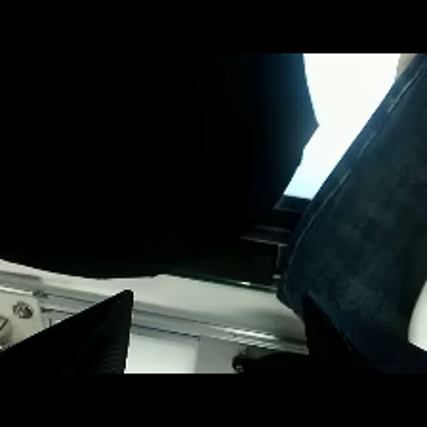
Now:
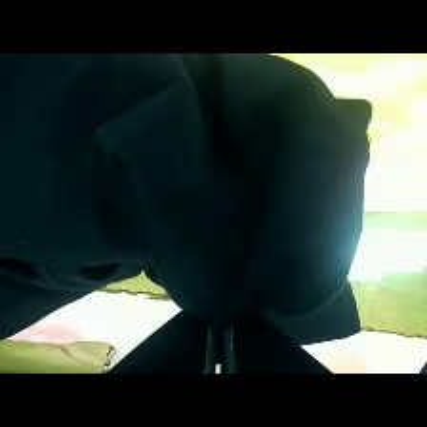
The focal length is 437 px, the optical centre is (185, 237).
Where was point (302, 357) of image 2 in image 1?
on the gripper
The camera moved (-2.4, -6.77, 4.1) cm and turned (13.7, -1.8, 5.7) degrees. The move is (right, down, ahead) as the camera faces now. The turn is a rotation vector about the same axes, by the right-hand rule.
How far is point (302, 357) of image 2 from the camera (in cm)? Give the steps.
In image 1: it moves with the camera, so can't triangulate
Depth by eye ≈ 10.9 cm
